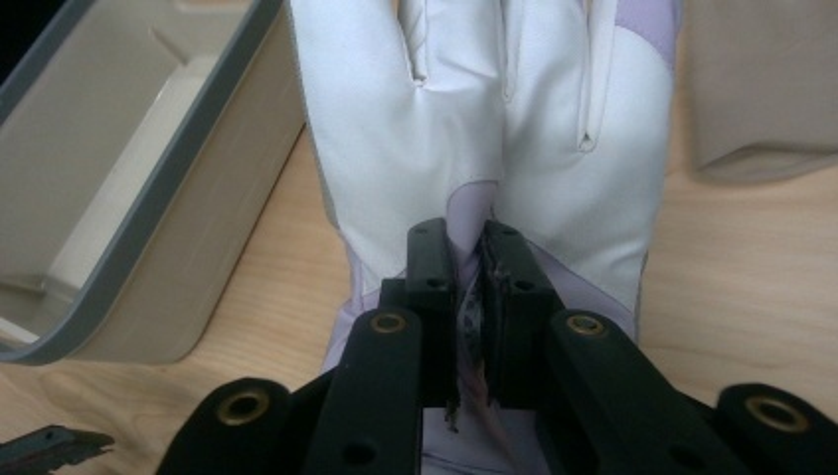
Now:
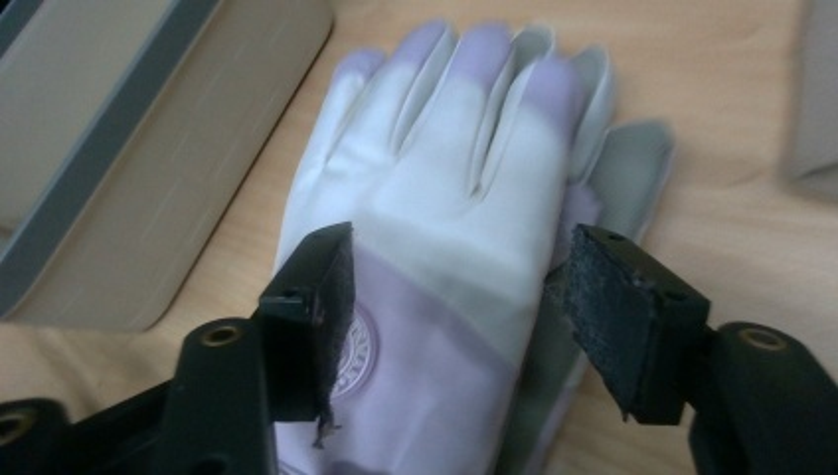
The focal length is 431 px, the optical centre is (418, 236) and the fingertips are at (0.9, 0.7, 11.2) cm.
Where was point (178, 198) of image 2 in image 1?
[214, 233]
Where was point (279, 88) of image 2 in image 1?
[288, 131]
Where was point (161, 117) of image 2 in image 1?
[205, 163]
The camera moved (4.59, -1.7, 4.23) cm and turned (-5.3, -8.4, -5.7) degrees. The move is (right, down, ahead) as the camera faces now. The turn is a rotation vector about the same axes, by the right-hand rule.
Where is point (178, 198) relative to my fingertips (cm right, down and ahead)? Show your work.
Match in image 1: (214, 233)
Lens distortion: small
Without the rotation = (214, 233) rotated by (5.3, 8.4, 5.7) degrees = (289, 178)
Parallax in x = 289 − 178 = 111 px
Pixels from centre = 289 − 418 = -129 px
Depth = (focal length × move right − pixels from centre × move ahead) ÷ parallax = (431 × 4.59 − (-129) × 4.23) ÷ 111 = (1978.29 − (-545.67)) ÷ 111 = 2523.96 ÷ 111 = 22.7 cm
Right of the camera = (x − centre x) × depth ÷ focal length = (178 − 418) × 22.7 ÷ 431 = -12.6 cm
Down from the camera = (y − centre y) × depth ÷ focal length = (198 − 236) × 22.7 ÷ 431 = -2.0 cm
From the fingertips = (right, down, depth) − fingertips = (-12.6, -2.0, 22.7) − (0.9, 0.7, 11.2) = (-13.5, -2.7, 11.5) cm
Is that point where the fingertips would close? no
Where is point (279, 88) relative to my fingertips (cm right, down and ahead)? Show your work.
Match in image 1: (288, 131)
Lens distortion: small
Without the rotation = (288, 131) rotated by (5.3, 8.4, 5.7) degrees = (365, 82)
Parallax in x = 365 − 279 = 86 px
Pixels from centre = 365 − 418 = -53 px
Depth = (focal length × move right − pixels from centre × move ahead) ÷ parallax = (431 × 4.59 − (-53) × 4.23) ÷ 86 = (1978.29 − (-224.19)) ÷ 86 = 2202.48 ÷ 86 = 25.6 cm
Right of the camera = (x − centre x) × depth ÷ focal length = (279 − 418) × 25.6 ÷ 431 = -8.3 cm
Down from the camera = (y − centre y) × depth ÷ focal length = (88 − 236) × 25.6 ÷ 431 = -8.8 cm
From the fingertips = (right, down, depth) − fingertips = (-8.3, -8.8, 25.6) − (0.9, 0.7, 11.2) = (-9.2, -9.5, 14.4) cm
Is that point where the fingertips would close? no
